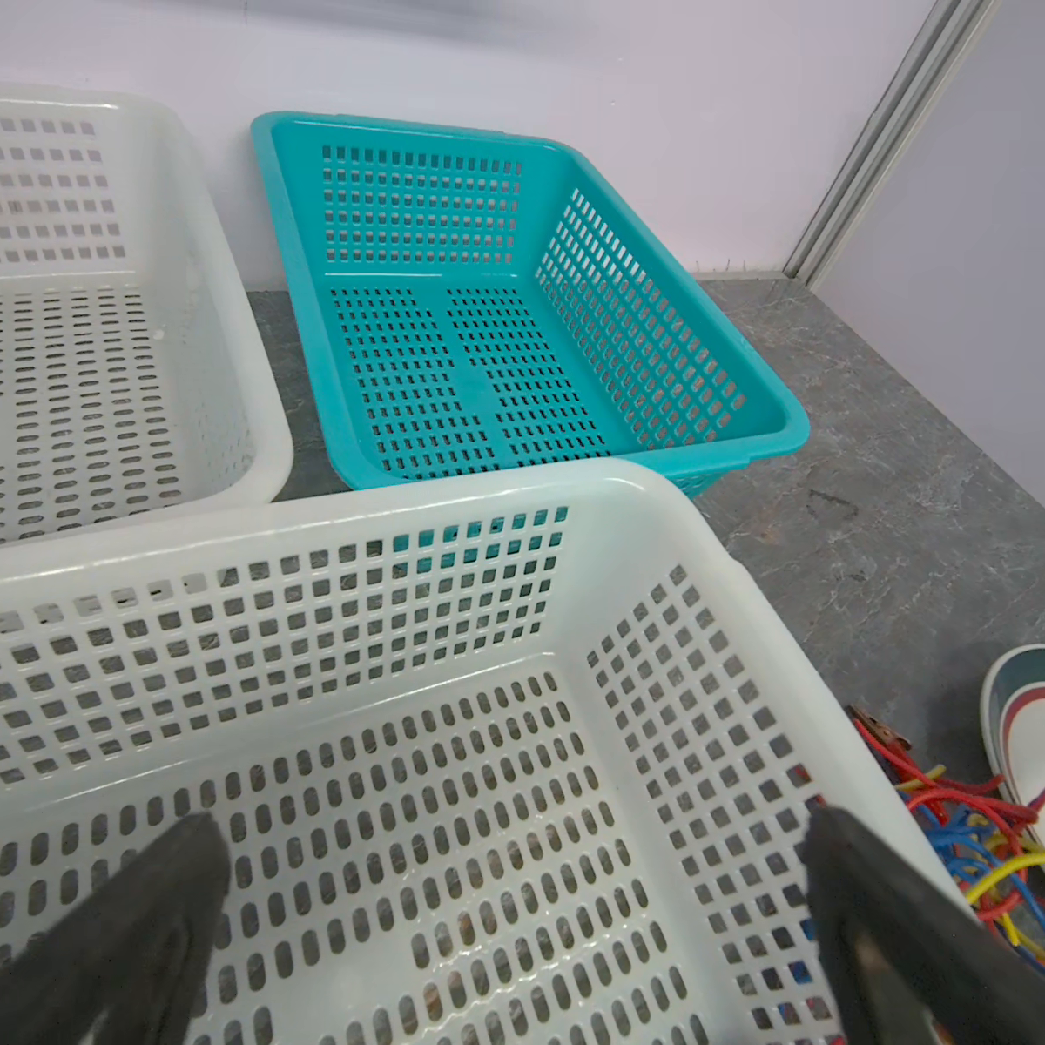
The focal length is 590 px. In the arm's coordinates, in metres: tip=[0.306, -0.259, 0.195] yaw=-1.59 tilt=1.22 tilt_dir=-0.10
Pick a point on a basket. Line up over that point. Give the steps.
Basket: at (198, 542)
Spot straight below the gripper: (394, 991)
Offset right in the image ≈ -0.087 m
Offset up in the image ≈ 0.099 m
Image right, in the arm's axes = (cos(yaw), sin(yaw)) = (cos(-1.59), sin(-1.59)) = (-0.019, -1.000)
Image up, in the arm's axes = (-sin(yaw), cos(yaw)) = (1.000, -0.019)
Move = offset right * image right + offset up * image up = -0.087 * (-0.019, -1.000) + 0.099 * (1.000, -0.019) = (0.101, 0.085) m
Goal = tip + move = (0.306, -0.259) + (0.101, 0.085) = (0.407, -0.174) m
Distance to move = sqrt(0.101^2 + 0.085^2) = 0.132 m
Lined up before the move (within 0.02 m)? 0.132 >= 0.02, so no
